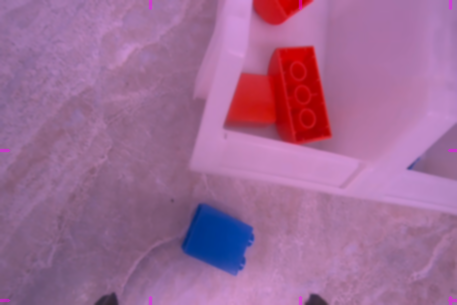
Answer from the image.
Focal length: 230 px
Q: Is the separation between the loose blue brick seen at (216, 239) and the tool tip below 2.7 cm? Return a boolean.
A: false
